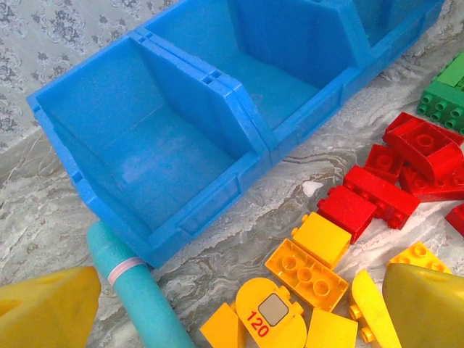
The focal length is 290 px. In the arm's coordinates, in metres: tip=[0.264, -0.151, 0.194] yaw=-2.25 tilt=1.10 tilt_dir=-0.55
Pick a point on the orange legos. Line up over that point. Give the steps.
Orange legos: at (308, 264)
Spot straight below the gripper: (285, 337)
Offset right in the picture: about 0.023 m
Offset up in the picture: about 0.057 m
Picture right, in the arm's axes = (cos(yaw), sin(yaw)) = (cos(-2.25), sin(-2.25)) = (-0.628, -0.778)
Picture up, in the arm's axes = (-sin(yaw), cos(yaw)) = (0.778, -0.628)
Move = offset right * picture right + offset up * picture up = 0.023 * (-0.628, -0.778) + 0.057 * (0.778, -0.628) = (0.030, -0.054) m
New position = tip + move = (0.264, -0.151) + (0.030, -0.054) = (0.294, -0.205) m
Distance to move = sqrt(0.030^2 + (-0.054)^2) = 0.062 m
Lined up before the move (within 0.02 m)? 0.062 >= 0.02, so no
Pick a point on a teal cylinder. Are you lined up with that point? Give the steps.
Teal cylinder: at (138, 297)
Spot straight below the gripper: (285, 337)
Offset right in the picture: about -0.123 m
Offset up in the picture: about 0.032 m
Picture right, in the arm's axes = (cos(yaw), sin(yaw)) = (cos(-2.25), sin(-2.25)) = (-0.628, -0.778)
Picture up, in the arm's axes = (-sin(yaw), cos(yaw)) = (0.778, -0.628)
Move = offset right * picture right + offset up * picture up = -0.123 * (-0.628, -0.778) + 0.032 * (0.778, -0.628) = (0.102, 0.076) m
New position = tip + move = (0.264, -0.151) + (0.102, 0.076) = (0.366, -0.075) m
Distance to move = sqrt(0.102^2 + 0.076^2) = 0.127 m
Lined up (within 0.02 m)? 0.127 >= 0.02, so no
